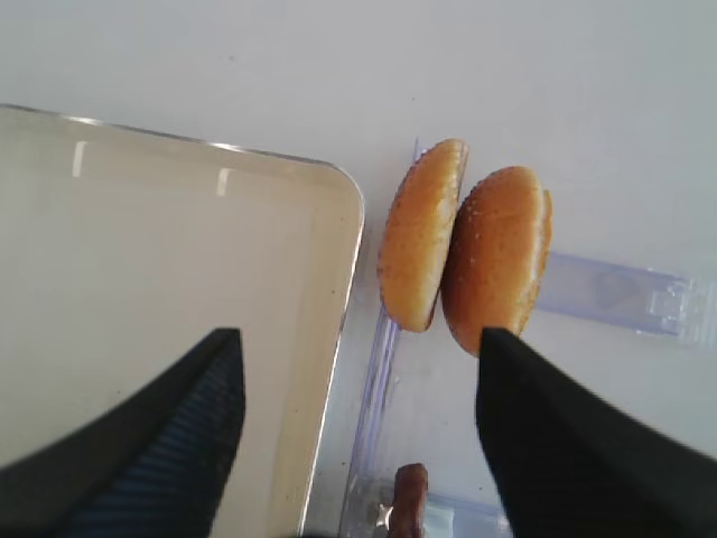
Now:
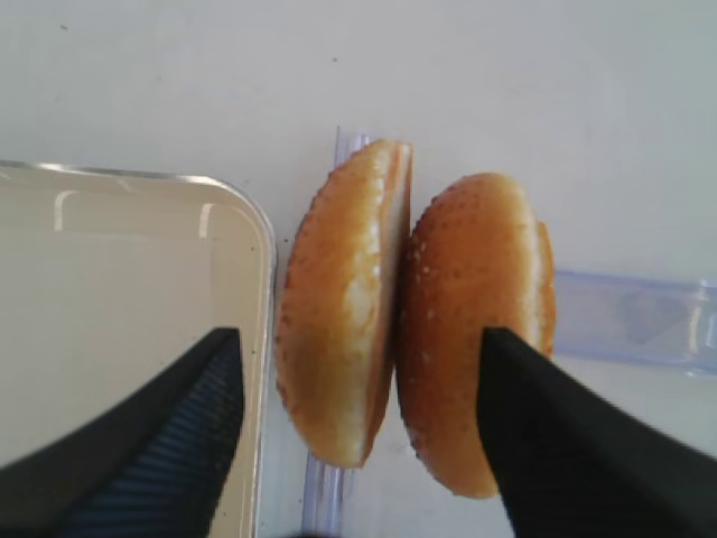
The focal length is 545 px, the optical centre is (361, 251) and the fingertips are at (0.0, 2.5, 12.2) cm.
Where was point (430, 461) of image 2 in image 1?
[459, 335]
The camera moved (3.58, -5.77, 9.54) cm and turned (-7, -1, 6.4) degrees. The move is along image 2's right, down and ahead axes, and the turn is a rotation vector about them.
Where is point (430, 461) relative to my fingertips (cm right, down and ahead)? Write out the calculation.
In image 1: (459, 335)
Lens distortion: small
Corrected for the turn = (459, 335) rotated by (7, 1, -6.4) degrees = (473, 256)
Parallax in y = 256 − 461 = -205 px
Pixels from centre = 256 − 251 = 5 px
Depth = (focal length × move down − pixels from centre × move ahead) / parallax = (545 × (-5.77) − 5 × 9.54) / (-205) = (-3144.65 − 47.7) / (-205) = -3192.35 / (-205) = 15.6 cm
Right of the camera = (x − centre x) × depth / focal length = (430 − 361) × 15.6 / 545 = 2.0 cm
Down from the camera = (y − centre y) × depth / focal length = (461 − 251) × 15.6 / 545 = 6.0 cm
Offset = (right, down, depth) − fingertips = (2.0, 6.0, 15.6) − (0.0, 2.5, 12.2) = (2.0, 3.5, 3.4) cm
Between the fingers? no
